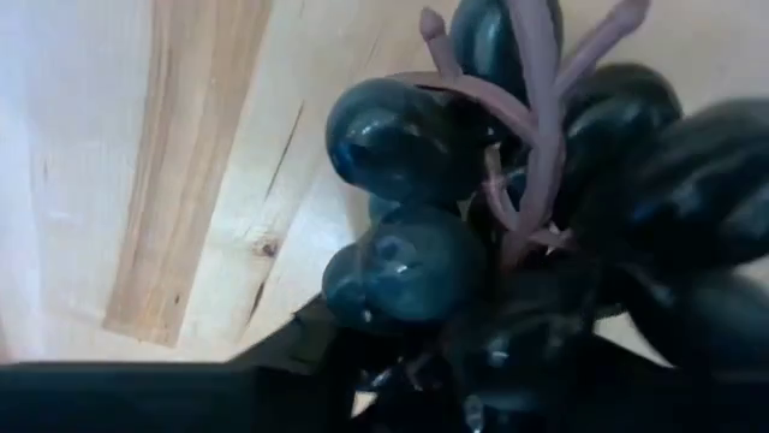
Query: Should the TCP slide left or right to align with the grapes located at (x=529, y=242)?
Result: right
